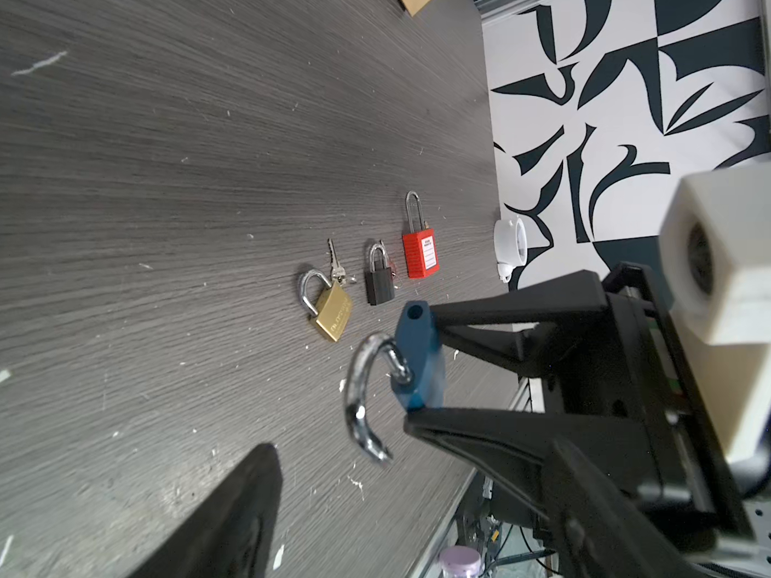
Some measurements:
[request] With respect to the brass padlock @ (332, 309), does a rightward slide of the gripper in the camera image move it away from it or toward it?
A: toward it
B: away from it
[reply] B
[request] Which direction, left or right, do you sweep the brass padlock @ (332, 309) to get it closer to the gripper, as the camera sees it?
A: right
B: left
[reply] A
